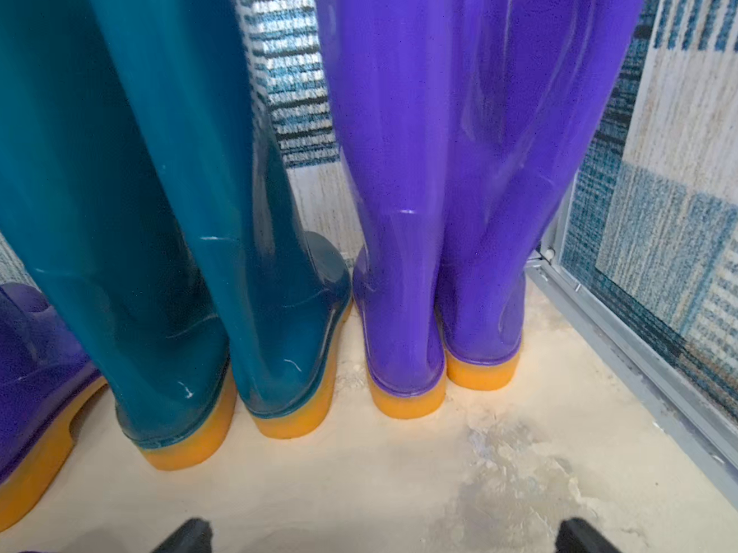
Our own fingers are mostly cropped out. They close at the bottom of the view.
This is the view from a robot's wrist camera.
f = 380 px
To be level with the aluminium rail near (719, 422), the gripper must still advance 17 centimetres.
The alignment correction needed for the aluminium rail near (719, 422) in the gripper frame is 25 centimetres right and 10 centimetres down.
